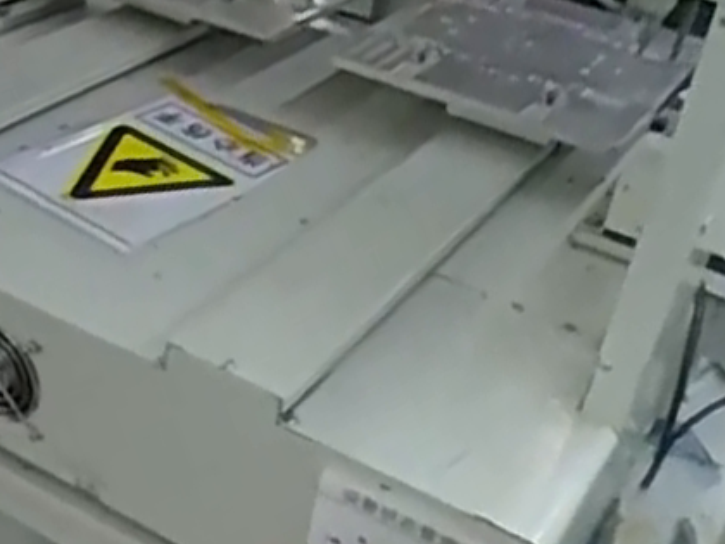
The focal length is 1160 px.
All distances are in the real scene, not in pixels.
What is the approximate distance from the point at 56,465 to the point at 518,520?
12.43 inches

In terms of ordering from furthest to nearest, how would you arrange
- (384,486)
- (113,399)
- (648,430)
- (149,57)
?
(149,57)
(648,430)
(113,399)
(384,486)

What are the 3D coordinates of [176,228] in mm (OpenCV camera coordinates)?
(-130, -30, 800)

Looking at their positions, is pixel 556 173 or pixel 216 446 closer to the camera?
pixel 216 446

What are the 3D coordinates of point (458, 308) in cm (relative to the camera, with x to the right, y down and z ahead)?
(6.0, 2.3, 74.1)

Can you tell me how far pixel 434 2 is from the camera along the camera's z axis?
1.072m

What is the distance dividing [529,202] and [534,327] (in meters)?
0.164

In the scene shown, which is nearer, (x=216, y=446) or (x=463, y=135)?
(x=216, y=446)

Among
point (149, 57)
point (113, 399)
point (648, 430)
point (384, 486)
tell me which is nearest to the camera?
point (384, 486)

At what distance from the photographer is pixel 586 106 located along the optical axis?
92.0 centimetres

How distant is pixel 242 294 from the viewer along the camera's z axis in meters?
0.698

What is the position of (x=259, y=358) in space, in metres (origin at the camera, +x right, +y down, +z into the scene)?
(-0.059, 0.049, 0.653)

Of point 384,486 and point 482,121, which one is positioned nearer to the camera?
point 384,486

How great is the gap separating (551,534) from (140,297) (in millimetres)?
281

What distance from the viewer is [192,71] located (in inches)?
40.31

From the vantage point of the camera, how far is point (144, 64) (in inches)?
39.32

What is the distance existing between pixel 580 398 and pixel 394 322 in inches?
4.64

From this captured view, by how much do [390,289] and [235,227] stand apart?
0.401 ft

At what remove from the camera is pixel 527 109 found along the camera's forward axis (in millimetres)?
904

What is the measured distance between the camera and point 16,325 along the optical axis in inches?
27.59

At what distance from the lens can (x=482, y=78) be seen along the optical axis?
953 mm

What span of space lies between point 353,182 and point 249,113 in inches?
7.58

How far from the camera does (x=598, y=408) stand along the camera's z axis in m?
0.677
